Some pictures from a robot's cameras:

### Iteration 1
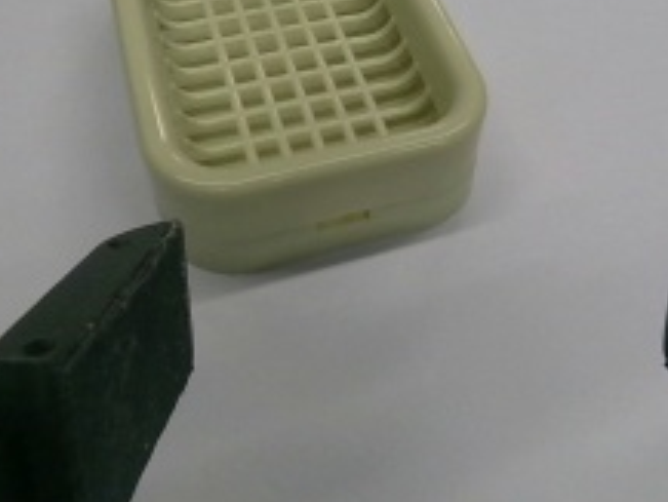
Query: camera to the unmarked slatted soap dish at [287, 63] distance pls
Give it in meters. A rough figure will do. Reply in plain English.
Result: Depth: 0.19 metres.
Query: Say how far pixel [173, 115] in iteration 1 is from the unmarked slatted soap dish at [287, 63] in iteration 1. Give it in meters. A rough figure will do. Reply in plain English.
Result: Approximately 0.04 metres.

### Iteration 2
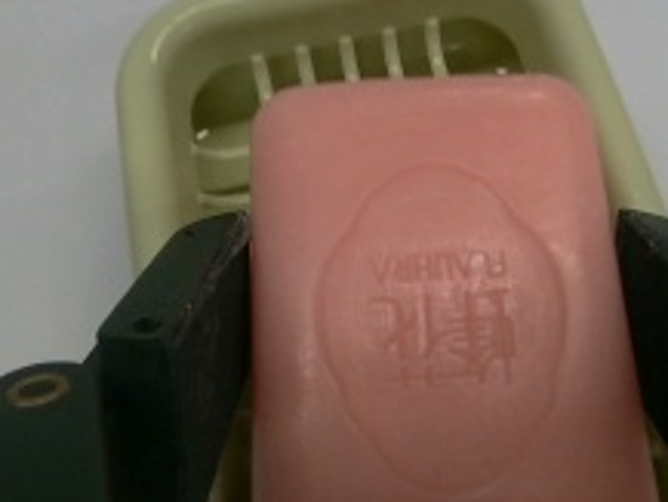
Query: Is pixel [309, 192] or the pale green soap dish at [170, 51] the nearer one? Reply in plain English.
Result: Closer: pixel [309, 192]
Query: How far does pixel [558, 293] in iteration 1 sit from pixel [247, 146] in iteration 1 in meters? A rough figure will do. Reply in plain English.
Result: Looks like 0.09 metres.
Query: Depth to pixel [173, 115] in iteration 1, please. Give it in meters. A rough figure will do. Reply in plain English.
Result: Approximately 0.16 metres.
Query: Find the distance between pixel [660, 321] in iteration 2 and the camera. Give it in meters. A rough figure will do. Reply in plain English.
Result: About 0.08 metres from the camera.
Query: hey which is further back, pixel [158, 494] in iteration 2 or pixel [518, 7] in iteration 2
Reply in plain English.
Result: The more distant is pixel [518, 7] in iteration 2.
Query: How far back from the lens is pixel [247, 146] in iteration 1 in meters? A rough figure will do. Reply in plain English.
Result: Looks like 0.17 metres.
